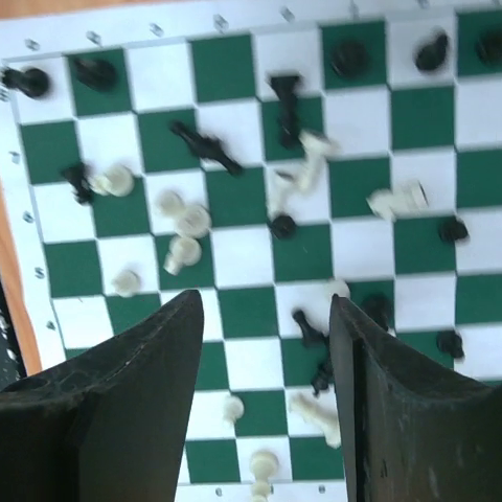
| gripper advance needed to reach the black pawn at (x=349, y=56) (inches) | 6.0 |
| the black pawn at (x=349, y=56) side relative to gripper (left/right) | right |
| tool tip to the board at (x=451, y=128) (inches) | 6.7 |
